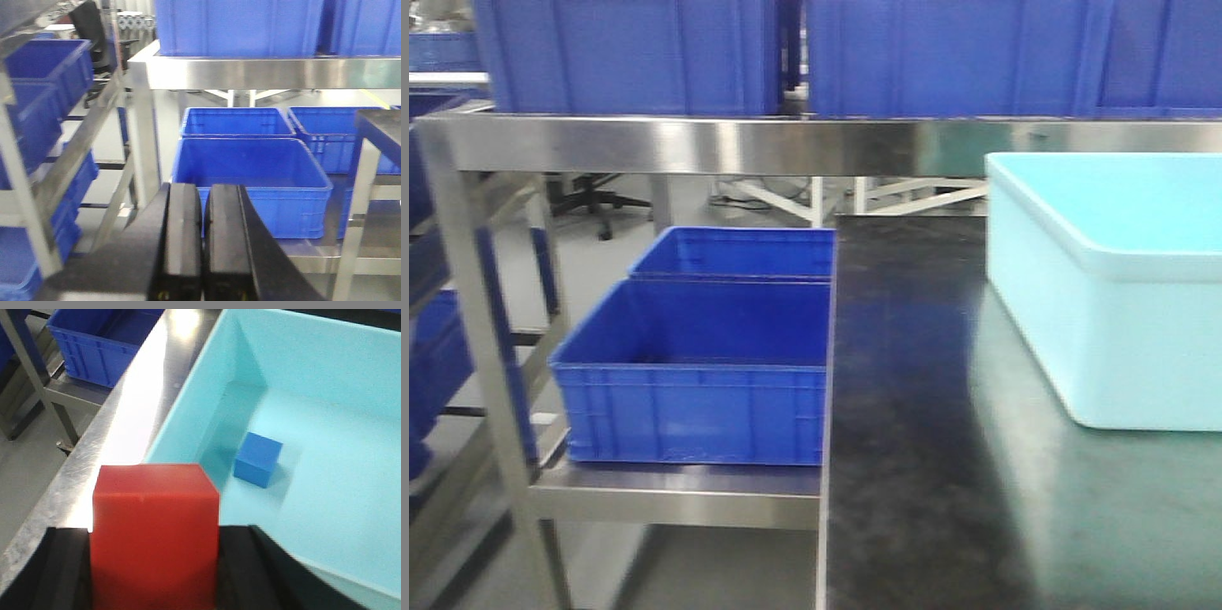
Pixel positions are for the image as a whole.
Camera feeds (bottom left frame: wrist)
1. Would you mind estimating how wide the blue cube at (259,459) is?
Approximately 3.5 centimeters.
2. Could you estimate how far the table at (80,484) is from the camera?
Maybe 39.1 centimeters.
3. Could you figure out which of the steel posts at (22,349) and the red cube at (155,535) is farther away?
The steel posts.
